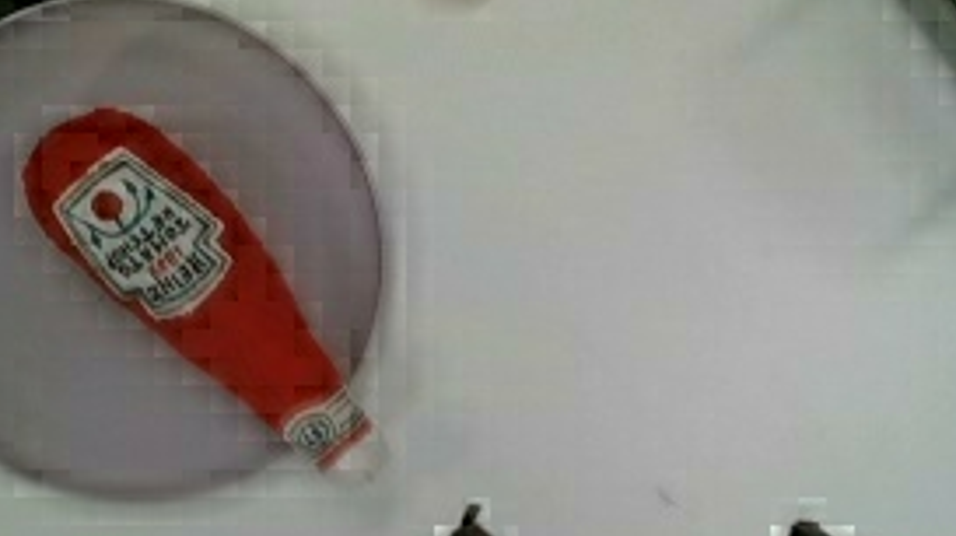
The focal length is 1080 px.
Input: Would the ketchup be on the right or left hand side of a person facing the camera head-on?
Output: Right.
Input: Hooking the ketchup and towing it rightward across the picture would take it which way, away from the centre or toward the centre?
Output: Toward the centre.
